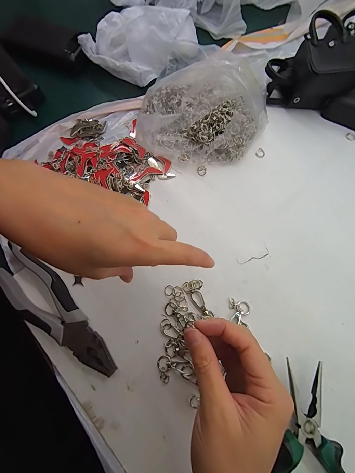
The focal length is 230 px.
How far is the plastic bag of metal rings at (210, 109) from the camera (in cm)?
32.3
